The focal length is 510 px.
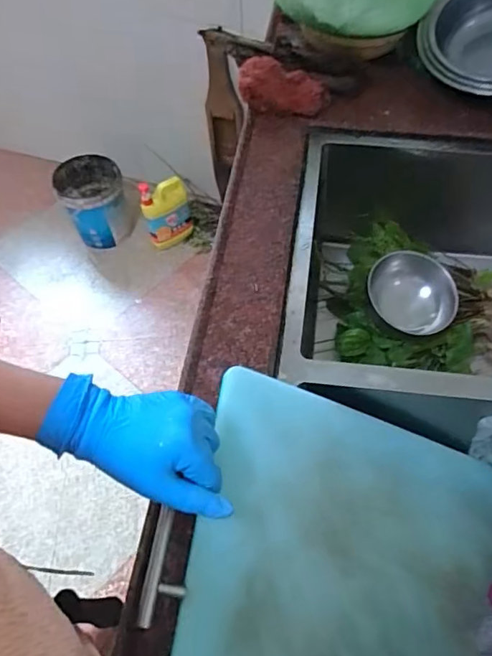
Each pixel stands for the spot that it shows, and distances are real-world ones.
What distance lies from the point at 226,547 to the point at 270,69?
66.7 cm

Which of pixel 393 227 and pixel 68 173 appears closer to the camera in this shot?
pixel 393 227

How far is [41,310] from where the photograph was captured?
1.67m

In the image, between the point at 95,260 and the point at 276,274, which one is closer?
the point at 276,274

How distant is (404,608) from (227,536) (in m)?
0.19

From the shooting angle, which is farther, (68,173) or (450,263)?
(68,173)

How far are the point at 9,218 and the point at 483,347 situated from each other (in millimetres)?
1904

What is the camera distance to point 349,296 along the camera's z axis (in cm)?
82.7

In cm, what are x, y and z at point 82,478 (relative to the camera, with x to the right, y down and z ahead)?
(-41.8, 38.7, 131.0)

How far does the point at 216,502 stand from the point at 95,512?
997 millimetres

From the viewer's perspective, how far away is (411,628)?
452 millimetres

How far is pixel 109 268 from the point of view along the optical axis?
66.31 inches

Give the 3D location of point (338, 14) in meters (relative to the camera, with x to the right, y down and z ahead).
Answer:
(0.135, -0.451, 0.749)

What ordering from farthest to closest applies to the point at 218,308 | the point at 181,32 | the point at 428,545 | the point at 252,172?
1. the point at 181,32
2. the point at 252,172
3. the point at 218,308
4. the point at 428,545

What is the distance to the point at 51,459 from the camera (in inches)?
52.35

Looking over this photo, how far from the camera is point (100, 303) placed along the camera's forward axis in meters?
1.65

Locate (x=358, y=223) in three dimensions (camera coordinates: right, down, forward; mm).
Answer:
(192, -177, 862)

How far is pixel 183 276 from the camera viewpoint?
64.35 inches

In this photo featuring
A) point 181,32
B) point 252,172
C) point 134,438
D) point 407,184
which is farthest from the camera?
point 181,32

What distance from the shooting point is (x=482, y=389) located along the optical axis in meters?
0.53

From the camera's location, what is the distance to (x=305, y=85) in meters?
0.78

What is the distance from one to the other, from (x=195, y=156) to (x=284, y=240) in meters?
1.56

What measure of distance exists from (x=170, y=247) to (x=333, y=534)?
138.4 cm
